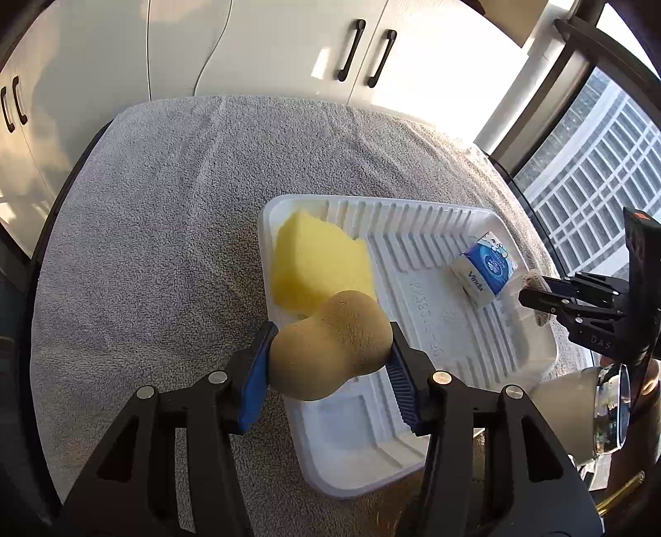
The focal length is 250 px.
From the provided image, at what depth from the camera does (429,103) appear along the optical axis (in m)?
0.45

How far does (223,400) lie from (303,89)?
486mm

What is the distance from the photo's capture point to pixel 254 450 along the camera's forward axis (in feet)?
0.38

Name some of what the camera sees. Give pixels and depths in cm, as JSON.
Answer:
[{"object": "blue tissue pack", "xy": [486, 269], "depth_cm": 20.3}, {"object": "white plastic tray", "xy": [533, 359], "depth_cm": 20.2}, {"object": "grey terry towel", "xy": [145, 248], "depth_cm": 15.9}, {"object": "yellow foam block", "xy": [318, 260], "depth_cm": 13.8}]

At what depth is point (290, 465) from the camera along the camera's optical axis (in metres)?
0.12

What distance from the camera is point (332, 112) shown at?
331 mm

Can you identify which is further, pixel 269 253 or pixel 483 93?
pixel 483 93

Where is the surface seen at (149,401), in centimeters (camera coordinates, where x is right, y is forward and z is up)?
(-5.8, 5.9, -4.4)

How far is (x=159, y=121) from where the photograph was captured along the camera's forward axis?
238mm

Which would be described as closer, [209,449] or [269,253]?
[209,449]

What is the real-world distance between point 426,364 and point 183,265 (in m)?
0.16

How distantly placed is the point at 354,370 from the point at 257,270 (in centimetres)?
10.6

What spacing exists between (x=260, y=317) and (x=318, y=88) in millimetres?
430

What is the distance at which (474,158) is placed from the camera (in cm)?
40.4

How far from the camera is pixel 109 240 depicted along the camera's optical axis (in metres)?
0.15

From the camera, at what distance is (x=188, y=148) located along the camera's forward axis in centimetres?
22.2

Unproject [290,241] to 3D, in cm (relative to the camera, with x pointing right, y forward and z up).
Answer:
(-2.1, 13.9, 1.3)

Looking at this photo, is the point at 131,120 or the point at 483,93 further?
the point at 483,93
